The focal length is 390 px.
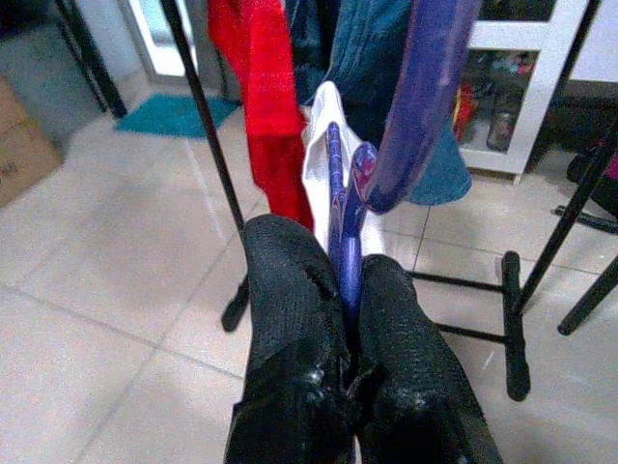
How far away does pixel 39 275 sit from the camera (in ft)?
3.878

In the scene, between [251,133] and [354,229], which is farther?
[251,133]

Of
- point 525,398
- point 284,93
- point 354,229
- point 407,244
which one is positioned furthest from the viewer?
point 407,244

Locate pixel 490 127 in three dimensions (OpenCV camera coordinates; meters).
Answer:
(0.558, -0.304, 1.193)

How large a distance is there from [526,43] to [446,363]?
1.152 metres

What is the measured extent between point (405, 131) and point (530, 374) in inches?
38.41

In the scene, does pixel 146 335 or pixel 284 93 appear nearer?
pixel 284 93

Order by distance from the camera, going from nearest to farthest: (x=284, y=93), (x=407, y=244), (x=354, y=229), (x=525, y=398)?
(x=354, y=229)
(x=284, y=93)
(x=525, y=398)
(x=407, y=244)

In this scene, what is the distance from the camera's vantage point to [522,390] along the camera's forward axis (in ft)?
2.629

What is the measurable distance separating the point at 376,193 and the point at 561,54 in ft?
3.815

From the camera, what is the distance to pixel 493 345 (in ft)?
2.917

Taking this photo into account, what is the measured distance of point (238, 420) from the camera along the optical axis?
0.059 meters

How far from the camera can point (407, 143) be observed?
5.3 cm

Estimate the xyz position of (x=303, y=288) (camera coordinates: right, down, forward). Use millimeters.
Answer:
(-1, 11, 69)

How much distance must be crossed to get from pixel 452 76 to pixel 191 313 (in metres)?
1.050

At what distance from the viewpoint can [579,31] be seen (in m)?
0.922

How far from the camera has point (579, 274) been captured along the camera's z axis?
38.61 inches

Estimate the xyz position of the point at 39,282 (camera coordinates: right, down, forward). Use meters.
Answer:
(-0.802, 0.168, 1.160)

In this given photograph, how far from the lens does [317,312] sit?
2.55 inches

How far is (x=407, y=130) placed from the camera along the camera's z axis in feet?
0.172

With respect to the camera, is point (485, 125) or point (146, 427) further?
point (485, 125)

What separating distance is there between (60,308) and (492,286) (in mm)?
1162

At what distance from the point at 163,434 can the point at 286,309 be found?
0.920 meters
